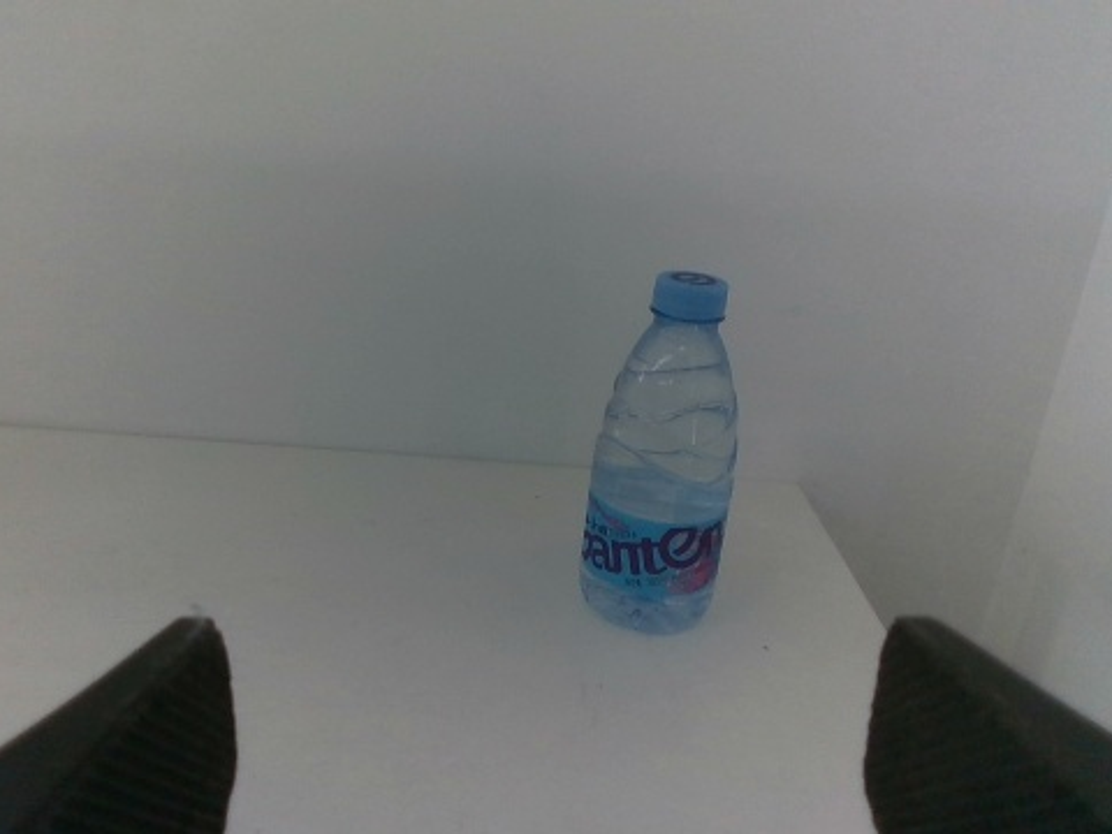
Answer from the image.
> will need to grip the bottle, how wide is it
6.0cm
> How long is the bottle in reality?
16.5cm
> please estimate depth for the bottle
44.2cm
